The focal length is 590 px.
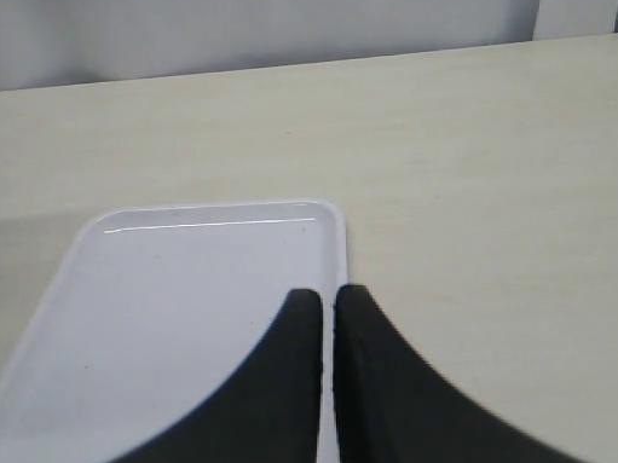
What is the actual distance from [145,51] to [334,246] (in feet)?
1.352

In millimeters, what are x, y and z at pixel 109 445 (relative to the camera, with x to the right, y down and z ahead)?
(-102, 109, 315)

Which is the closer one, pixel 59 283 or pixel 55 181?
pixel 59 283

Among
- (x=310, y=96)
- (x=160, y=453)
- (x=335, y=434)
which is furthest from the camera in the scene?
(x=310, y=96)

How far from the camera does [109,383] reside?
13.61 inches

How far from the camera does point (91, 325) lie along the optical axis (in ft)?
1.254

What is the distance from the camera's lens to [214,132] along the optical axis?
1.903 ft

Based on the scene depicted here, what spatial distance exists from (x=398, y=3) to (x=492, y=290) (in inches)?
16.24

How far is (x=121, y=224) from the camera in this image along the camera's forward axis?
1.506ft

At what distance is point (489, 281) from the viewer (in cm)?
38.6

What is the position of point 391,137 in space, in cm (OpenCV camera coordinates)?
(7.6, -8.7, 54.4)

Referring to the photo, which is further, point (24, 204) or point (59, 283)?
point (24, 204)

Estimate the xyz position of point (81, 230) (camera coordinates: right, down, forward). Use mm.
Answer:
(-169, -1, 446)

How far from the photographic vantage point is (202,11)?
0.664 metres

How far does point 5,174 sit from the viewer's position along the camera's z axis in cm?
54.6

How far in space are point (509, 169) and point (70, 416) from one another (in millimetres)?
362

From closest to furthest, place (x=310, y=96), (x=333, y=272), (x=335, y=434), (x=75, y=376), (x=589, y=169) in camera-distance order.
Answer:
(x=335, y=434) < (x=75, y=376) < (x=333, y=272) < (x=589, y=169) < (x=310, y=96)

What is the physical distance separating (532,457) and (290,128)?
0.527m

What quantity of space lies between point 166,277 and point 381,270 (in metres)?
0.147

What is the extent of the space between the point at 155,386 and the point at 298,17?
1.555 feet

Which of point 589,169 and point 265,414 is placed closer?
point 265,414

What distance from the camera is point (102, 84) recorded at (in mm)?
697

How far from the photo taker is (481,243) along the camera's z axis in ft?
1.361
